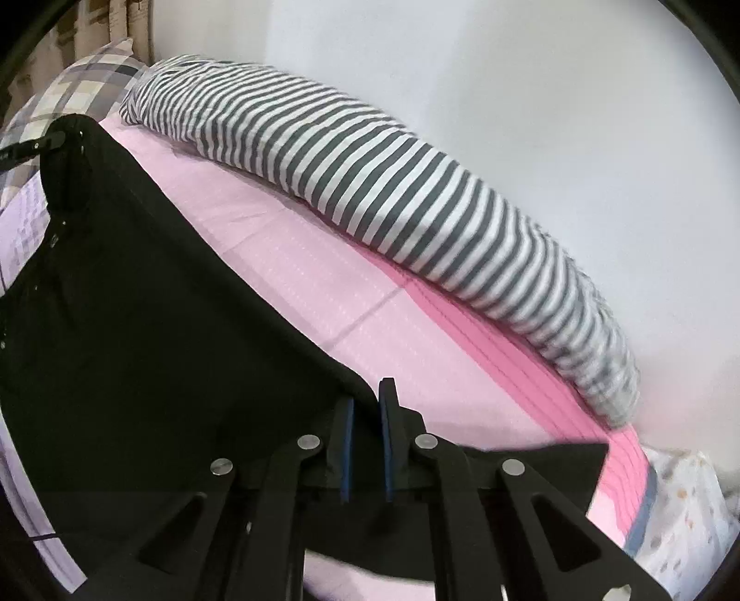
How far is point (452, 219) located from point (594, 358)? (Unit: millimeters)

200 millimeters

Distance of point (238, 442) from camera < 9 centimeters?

no

